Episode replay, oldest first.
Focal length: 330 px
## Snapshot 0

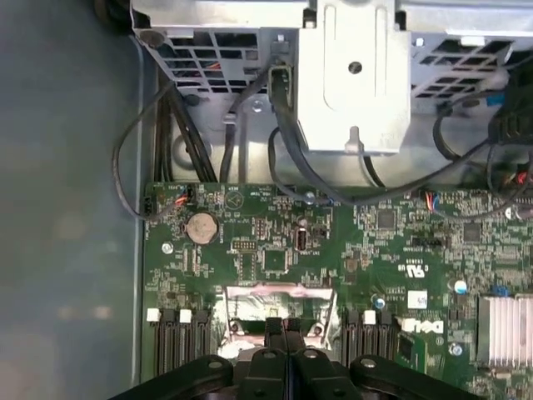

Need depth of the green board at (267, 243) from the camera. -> 22.1 cm
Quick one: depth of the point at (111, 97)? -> 17.5 cm
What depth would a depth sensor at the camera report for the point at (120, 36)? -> 18.2 cm
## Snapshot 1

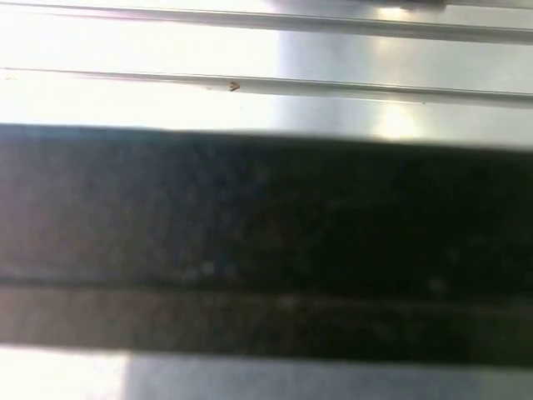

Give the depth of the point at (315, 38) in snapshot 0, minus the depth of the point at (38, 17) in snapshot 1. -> -5.6 cm
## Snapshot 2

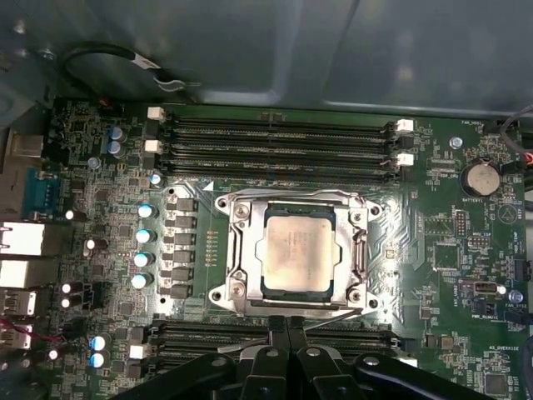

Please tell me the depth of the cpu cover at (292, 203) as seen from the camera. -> 20.0 cm
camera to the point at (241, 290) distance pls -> 19.2 cm
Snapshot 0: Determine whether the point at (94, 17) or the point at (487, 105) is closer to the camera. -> the point at (94, 17)
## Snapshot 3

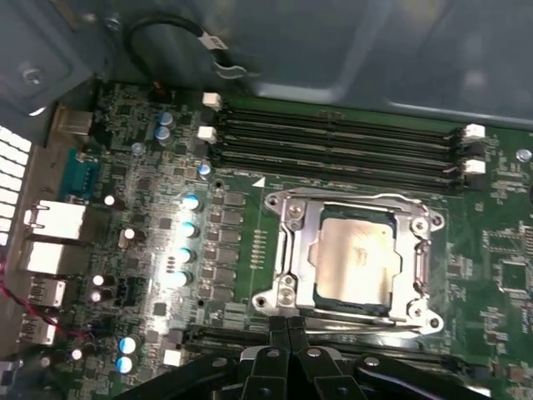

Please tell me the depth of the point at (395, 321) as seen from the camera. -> 17.4 cm
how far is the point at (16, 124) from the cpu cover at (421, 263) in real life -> 20.7 cm
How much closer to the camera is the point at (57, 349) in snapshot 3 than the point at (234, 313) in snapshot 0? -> 5.2 cm
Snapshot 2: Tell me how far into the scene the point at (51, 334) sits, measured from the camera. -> 19.1 cm
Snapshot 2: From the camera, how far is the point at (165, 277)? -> 19.7 cm
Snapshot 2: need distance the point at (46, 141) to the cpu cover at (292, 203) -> 14.5 cm
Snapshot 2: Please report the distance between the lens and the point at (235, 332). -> 19.3 cm
